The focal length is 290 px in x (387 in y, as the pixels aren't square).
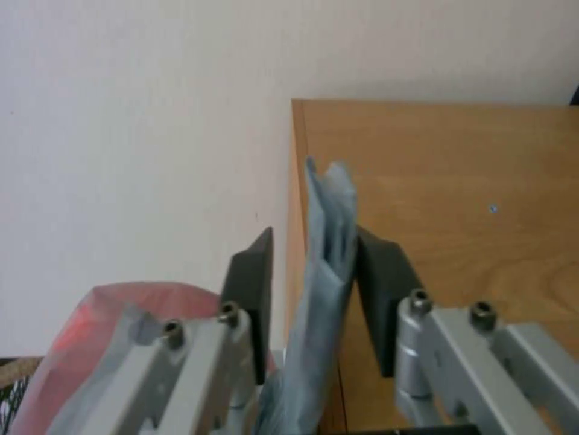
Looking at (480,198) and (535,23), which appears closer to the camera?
(480,198)

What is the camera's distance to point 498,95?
0.428 meters

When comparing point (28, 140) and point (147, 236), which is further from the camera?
point (147, 236)

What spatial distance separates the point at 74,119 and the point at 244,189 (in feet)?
0.760

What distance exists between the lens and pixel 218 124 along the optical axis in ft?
1.321

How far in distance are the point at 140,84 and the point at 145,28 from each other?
0.051m

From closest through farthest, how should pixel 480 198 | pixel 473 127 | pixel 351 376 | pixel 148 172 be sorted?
pixel 351 376 → pixel 480 198 → pixel 473 127 → pixel 148 172

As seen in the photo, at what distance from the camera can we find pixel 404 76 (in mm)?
401

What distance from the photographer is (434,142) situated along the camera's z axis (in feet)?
1.070

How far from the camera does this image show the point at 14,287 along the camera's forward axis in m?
0.494

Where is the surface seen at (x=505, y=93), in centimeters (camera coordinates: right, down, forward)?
(31.5, -13.7, 42.7)

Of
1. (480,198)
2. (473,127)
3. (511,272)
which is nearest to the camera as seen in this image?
(511,272)

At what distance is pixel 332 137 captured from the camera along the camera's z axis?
326mm

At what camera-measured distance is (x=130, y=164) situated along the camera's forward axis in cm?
41.5

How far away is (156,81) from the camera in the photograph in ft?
1.214

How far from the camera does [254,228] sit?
1.590ft

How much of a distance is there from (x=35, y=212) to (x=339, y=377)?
0.495 m

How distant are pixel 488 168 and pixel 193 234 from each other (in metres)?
0.406

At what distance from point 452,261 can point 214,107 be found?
1.025ft

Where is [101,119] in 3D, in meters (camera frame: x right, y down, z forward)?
(-0.249, -0.097, 0.384)

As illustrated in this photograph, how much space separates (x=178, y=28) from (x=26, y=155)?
0.252 m

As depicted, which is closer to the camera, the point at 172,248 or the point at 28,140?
the point at 28,140

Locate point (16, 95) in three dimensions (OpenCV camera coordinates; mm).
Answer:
(-337, -113, 359)
